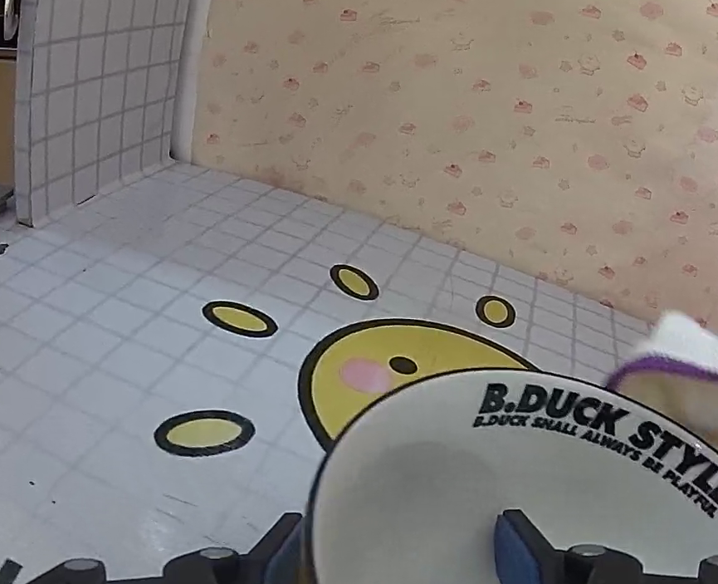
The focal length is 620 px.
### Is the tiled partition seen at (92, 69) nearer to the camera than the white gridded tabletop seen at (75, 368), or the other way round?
white gridded tabletop

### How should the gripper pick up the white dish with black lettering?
Grip it gently but securely by the rim and keep it level so it doesn't slip or knock against anything.

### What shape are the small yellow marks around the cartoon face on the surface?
They are ovals with thick black outlines.

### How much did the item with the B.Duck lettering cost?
The photo doesn't show its price, so I can't tell.

